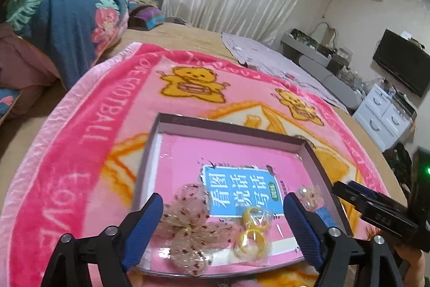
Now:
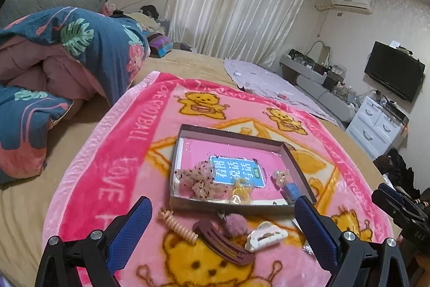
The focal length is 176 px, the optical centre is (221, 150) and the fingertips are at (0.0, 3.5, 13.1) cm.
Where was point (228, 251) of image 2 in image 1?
out of view
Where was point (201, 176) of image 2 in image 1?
[187, 218]
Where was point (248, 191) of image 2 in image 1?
[264, 230]
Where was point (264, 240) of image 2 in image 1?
out of view
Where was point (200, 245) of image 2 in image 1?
out of view
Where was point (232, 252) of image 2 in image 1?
out of view
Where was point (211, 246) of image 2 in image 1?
out of view
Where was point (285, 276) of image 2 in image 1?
out of view
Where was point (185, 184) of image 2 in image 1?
[160, 236]
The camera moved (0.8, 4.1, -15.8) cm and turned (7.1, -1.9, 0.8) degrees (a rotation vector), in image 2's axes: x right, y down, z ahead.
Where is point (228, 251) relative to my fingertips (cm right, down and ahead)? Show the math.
In image 1: out of view, so can't triangulate
Estimated depth ~ 24.0 cm
Right of the camera ~ 1.1 cm
Down from the camera ~ 15.6 cm
Offset = (right, down, depth) - fingertips = (1.1, 15.6, 24.0) - (0.0, 3.5, 13.1) = (1.1, 12.1, 10.9) cm
Would closing now pinch that exact spot? no
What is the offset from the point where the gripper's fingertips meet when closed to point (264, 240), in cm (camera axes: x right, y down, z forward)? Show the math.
In image 1: out of view, so can't triangulate
Estimated depth ~ 24.3 cm
Right of the camera ~ 6.6 cm
Down from the camera ~ 14.0 cm
Offset = (right, down, depth) - fingertips = (6.6, 14.0, 24.3) - (0.0, 3.5, 13.1) = (6.6, 10.5, 11.2) cm
Would closing now pinch that exact spot? no
